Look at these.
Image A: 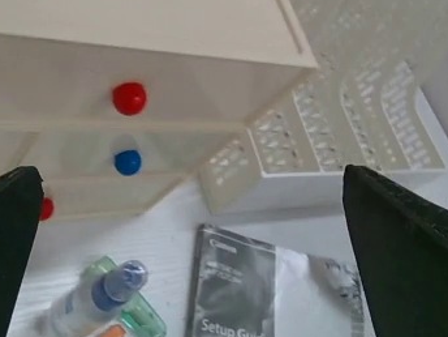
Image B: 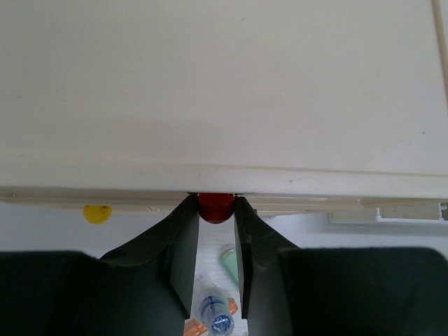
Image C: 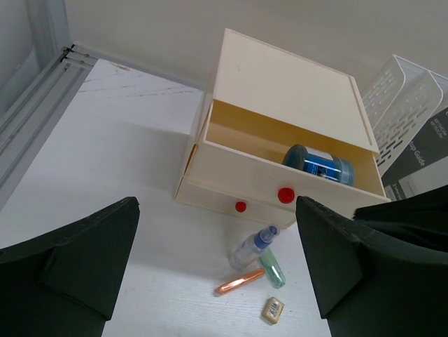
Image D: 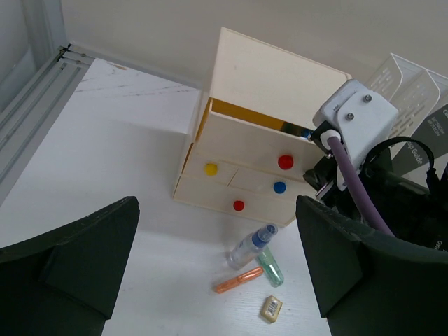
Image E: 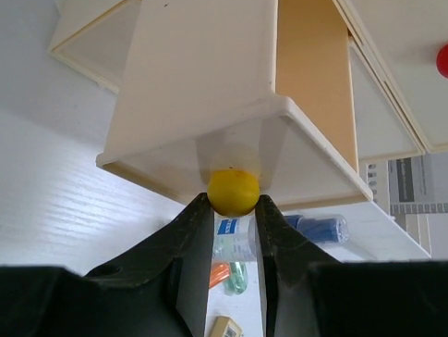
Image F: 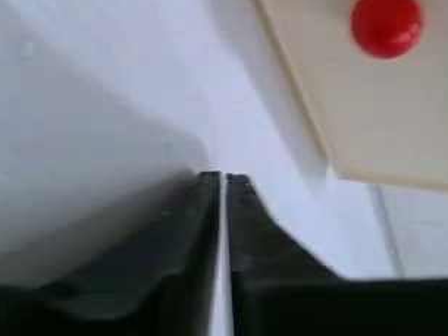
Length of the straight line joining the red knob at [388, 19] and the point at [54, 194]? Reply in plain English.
About 9.6 centimetres, straight-line.

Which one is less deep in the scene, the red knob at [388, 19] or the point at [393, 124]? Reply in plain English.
Should be the red knob at [388, 19].

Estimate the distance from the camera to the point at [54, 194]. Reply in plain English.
10.0 centimetres, roughly.

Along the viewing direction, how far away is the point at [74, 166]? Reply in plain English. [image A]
About 34.3 centimetres.

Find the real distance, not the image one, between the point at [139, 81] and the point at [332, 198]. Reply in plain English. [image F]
Somewhere around 16.7 centimetres.

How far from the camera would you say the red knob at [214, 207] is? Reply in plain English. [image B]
13.2 centimetres or so.

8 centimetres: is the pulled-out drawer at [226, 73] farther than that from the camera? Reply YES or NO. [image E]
YES

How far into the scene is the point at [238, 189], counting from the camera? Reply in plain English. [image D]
Around 44.3 centimetres.

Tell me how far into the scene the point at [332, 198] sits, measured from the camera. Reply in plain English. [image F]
It's about 26.7 centimetres away.

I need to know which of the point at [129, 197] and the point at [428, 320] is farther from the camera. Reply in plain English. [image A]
Looks like the point at [129, 197].

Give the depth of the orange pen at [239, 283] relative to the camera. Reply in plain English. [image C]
It's 42.7 centimetres away.

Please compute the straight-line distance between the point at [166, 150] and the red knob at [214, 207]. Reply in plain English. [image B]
They're about 4.5 centimetres apart.

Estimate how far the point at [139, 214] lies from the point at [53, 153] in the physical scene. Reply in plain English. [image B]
roughly 23.7 centimetres

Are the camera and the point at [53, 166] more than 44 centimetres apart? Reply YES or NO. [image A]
NO

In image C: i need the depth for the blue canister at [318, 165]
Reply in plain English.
Roughly 31.5 centimetres.

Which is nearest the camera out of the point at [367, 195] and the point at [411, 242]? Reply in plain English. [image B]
The point at [367, 195] sits closer.

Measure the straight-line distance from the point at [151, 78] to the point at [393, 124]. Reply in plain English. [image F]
Somewhere around 11.3 centimetres.

